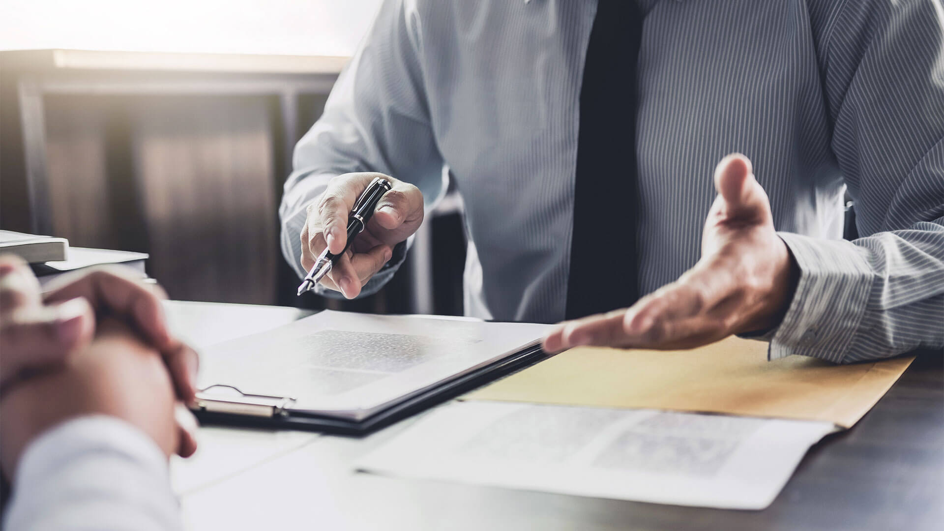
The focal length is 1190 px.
Give the depth of the black fountain pen relative to the camera.
a: 98.3 centimeters
b: 53.2 centimeters
-> a
Tell me the distance from the camera to the document page at x=602, y=451.
a: 65.3 centimeters
b: 34.8 centimeters
-> a
Measure longest side of the document page at x=602, y=451.
a: 25.3 centimeters
b: 53.7 centimeters
-> a
What distance is the black clipboard at x=369, y=424 from the camera at?
a: 69.9 centimeters
b: 38.8 centimeters
-> a
